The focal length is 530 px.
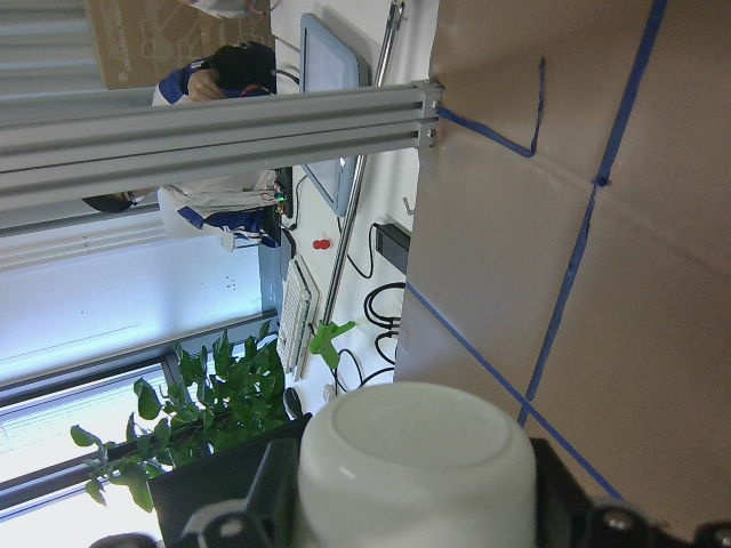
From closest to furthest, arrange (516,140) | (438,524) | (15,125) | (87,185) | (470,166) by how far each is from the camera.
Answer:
(438,524)
(15,125)
(87,185)
(516,140)
(470,166)

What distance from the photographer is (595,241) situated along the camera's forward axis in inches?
17.12

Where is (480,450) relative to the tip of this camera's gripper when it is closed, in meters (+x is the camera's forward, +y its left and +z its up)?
(-0.039, -0.014, 0.018)

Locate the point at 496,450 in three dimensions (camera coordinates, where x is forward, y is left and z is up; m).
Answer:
(0.121, -0.029, -0.040)

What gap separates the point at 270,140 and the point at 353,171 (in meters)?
0.411

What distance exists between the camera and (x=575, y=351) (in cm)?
48.2

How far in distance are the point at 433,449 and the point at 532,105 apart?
1.332ft

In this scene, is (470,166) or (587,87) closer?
(587,87)

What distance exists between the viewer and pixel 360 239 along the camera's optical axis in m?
0.979

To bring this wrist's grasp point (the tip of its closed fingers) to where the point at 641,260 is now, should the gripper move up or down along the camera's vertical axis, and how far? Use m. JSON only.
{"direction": "up", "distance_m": 0.068}

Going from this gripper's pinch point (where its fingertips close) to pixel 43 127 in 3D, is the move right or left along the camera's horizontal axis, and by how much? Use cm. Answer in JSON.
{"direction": "left", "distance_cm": 25.5}

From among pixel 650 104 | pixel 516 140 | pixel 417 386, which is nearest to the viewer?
pixel 417 386

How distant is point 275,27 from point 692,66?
94.9 centimetres

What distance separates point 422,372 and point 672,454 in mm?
364

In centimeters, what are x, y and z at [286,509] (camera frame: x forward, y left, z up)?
(12.9, 2.0, -5.7)

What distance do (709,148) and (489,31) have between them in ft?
0.745

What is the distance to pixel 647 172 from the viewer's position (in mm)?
381

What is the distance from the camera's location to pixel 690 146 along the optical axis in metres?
0.350

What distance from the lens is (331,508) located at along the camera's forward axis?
0.114 meters

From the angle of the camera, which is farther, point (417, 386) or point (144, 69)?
point (144, 69)

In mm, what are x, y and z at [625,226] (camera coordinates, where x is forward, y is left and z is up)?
(407, -197, 36)

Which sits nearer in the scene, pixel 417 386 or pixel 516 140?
pixel 417 386

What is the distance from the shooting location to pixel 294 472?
0.456 feet

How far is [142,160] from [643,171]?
0.390m

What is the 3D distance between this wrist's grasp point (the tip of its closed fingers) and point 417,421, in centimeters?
3.6

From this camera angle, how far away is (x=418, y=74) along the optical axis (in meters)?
0.716

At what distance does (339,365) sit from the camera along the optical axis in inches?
48.78
